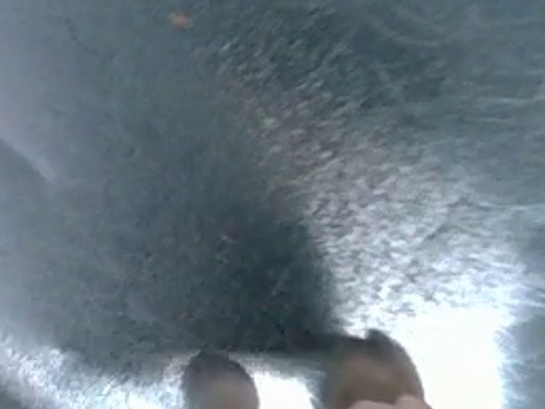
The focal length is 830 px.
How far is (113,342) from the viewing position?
0.120m

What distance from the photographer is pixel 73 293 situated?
119 mm

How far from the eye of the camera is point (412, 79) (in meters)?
0.111

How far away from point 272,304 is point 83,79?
4.0 centimetres

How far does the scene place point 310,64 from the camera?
0.366 feet

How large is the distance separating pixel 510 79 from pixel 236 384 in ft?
0.187

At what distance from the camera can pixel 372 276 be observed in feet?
0.381

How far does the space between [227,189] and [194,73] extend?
16 millimetres

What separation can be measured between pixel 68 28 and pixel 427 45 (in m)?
0.048

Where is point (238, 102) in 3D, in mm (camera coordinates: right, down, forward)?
(-5, -14, 113)

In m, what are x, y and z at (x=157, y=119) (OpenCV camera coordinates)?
(-0.016, -0.011, 0.114)

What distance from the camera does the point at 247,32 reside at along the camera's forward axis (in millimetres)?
111

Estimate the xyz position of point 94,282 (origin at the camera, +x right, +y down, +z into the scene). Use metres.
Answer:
(-0.026, 0.011, 0.119)

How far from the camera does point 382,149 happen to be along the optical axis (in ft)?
0.370

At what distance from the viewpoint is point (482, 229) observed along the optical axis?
0.374 ft

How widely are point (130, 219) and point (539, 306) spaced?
0.192ft

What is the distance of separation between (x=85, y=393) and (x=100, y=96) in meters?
0.043

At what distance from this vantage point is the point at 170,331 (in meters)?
0.119
